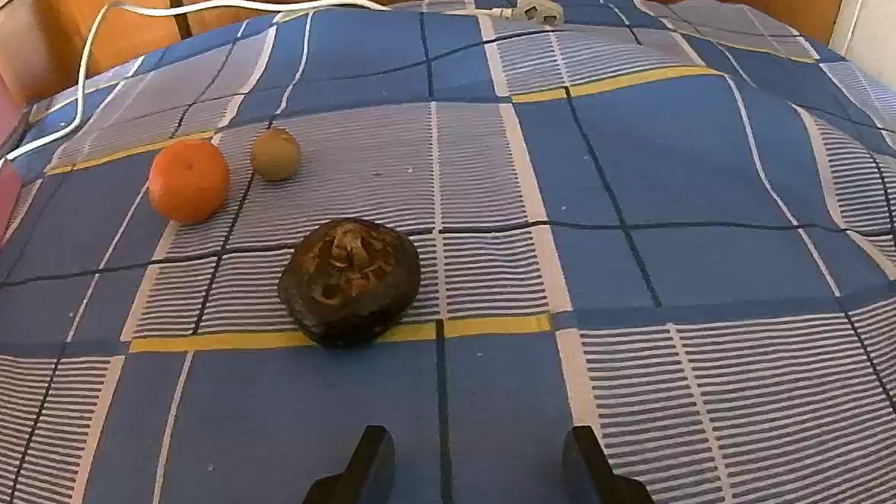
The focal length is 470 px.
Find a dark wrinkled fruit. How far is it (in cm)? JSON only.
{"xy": [348, 283], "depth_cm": 13.7}
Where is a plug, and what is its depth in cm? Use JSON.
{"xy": [535, 7], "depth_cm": 28.9}
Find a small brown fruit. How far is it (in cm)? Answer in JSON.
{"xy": [276, 152], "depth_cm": 19.4}
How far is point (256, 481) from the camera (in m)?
0.119
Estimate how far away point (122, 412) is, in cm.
13.0
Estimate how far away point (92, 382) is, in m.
0.136
